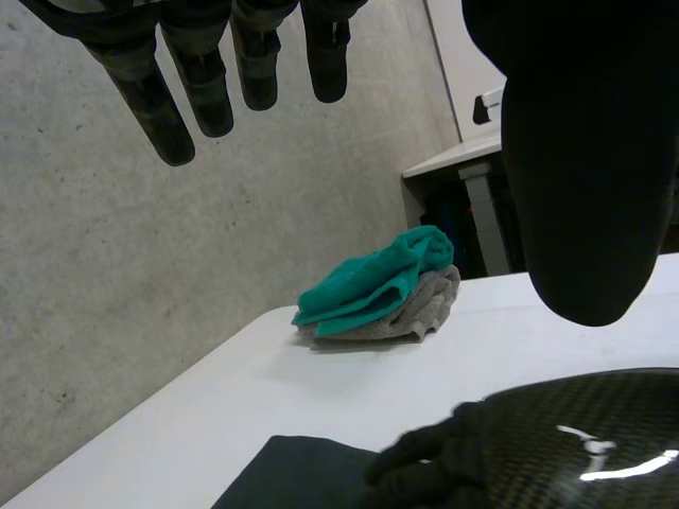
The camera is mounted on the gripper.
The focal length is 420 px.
> Could you tell me how far apart the spot at pixel [257, 374] and the spot at pixel [172, 79] really are in metres? Digits only.
0.603
> Depth reading at the spot at pixel [257, 374] in metres? Digits only.
0.621
> Of the spot at pixel [172, 79] and the spot at pixel [135, 247], which one is farther from the camera?
spot at pixel [172, 79]
> What's the camera depth reading for the spot at pixel [446, 371] in metres? Digits only.
0.463
> Range to the spot at pixel [45, 83] in metres? Digits only.
0.627
> Using depth, how far is the spot at pixel [135, 247] from the spot at pixel [35, 488] in metres? Digits only.
0.362
> Estimate the camera's range to the spot at pixel [224, 490]. Answer in metres. Digits only.
0.389
